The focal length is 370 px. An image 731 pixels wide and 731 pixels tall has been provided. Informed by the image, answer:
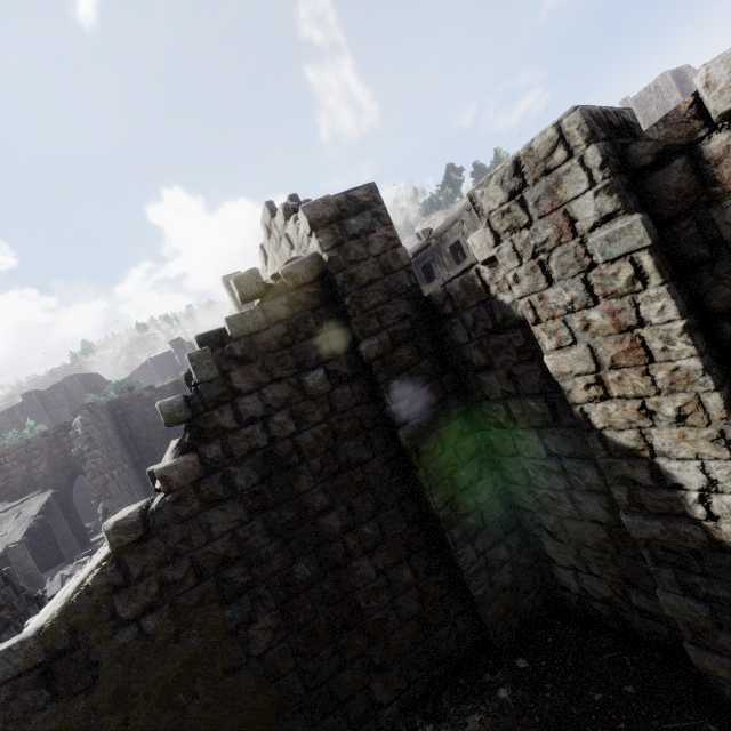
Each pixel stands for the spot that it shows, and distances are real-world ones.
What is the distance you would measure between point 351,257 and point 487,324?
2.26 metres

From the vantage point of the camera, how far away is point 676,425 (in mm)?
3393

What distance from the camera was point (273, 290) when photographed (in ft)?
18.1

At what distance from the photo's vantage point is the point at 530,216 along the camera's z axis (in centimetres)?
369

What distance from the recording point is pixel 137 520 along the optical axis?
4.69 meters

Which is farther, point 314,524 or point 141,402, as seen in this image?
point 141,402

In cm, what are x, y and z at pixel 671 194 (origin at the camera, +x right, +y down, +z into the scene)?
(261, -146, 313)

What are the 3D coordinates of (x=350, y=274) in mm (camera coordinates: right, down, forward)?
(-235, -1382, 5562)

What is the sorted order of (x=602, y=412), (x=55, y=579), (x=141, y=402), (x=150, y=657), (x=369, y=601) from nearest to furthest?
(x=602, y=412)
(x=150, y=657)
(x=369, y=601)
(x=55, y=579)
(x=141, y=402)

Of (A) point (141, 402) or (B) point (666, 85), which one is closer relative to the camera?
(A) point (141, 402)

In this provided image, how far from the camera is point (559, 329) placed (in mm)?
3898

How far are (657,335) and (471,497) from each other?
3610 mm

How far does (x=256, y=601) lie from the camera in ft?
16.5

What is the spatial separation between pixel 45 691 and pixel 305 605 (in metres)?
3.04

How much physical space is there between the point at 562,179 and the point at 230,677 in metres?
6.97

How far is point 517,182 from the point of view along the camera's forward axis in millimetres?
3654

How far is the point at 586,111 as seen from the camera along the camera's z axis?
3100 mm

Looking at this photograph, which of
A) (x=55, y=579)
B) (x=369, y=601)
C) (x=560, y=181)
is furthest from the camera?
(x=55, y=579)

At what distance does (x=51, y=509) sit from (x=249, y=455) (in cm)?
1936

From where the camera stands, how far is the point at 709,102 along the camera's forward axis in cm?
274

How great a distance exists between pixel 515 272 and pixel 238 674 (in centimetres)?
612

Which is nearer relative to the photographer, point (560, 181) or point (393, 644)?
point (560, 181)

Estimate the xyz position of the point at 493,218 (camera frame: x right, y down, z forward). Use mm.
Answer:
(1402, -1602, 3988)
